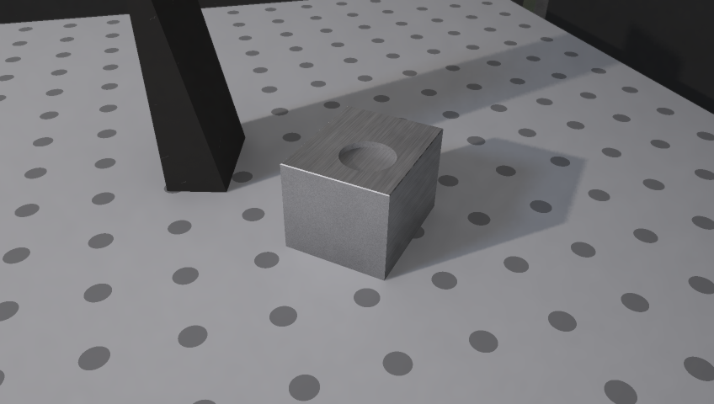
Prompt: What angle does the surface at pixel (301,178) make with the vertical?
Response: approx. 0°

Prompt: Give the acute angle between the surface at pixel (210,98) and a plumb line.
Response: approx. 12°

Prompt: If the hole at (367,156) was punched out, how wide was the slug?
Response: approx. 3.6 centimetres

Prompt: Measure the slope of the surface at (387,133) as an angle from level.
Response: approx. 0°

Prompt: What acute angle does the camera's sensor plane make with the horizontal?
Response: approx. 54°

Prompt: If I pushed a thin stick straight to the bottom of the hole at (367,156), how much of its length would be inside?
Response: approx. 0.4 centimetres

